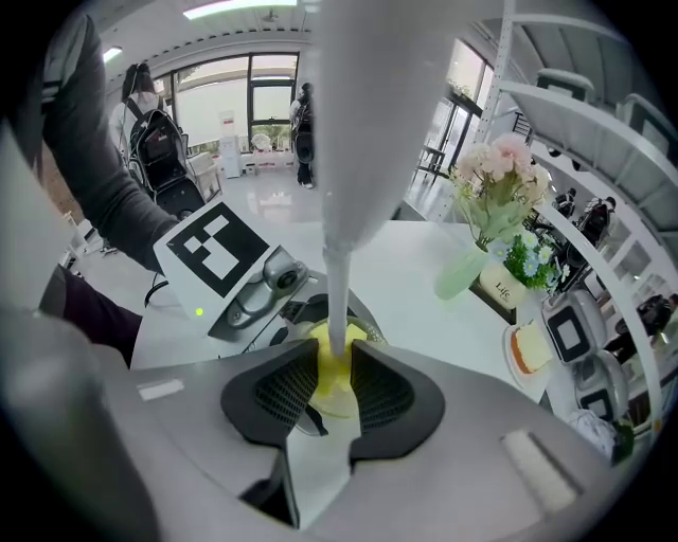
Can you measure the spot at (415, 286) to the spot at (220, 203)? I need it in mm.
329
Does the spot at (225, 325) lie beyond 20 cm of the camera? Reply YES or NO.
NO.
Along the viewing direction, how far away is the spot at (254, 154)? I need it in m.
2.582
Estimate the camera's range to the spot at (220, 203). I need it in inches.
3.9
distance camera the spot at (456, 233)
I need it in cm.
51.3
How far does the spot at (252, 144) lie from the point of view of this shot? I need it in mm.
2515
